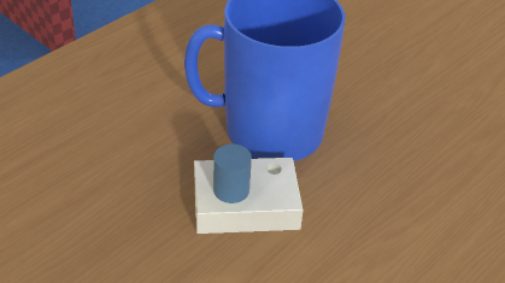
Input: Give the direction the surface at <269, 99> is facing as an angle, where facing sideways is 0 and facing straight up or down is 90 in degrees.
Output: 2
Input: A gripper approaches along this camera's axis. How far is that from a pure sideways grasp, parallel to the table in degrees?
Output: 43
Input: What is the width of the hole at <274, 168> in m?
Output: 0.011
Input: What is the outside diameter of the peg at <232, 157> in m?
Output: 0.026
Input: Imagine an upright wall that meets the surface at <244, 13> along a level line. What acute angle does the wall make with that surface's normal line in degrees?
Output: 89
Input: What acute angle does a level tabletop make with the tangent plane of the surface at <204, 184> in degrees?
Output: 0
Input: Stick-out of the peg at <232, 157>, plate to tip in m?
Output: 0.032
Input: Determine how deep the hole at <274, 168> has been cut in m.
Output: 0.006
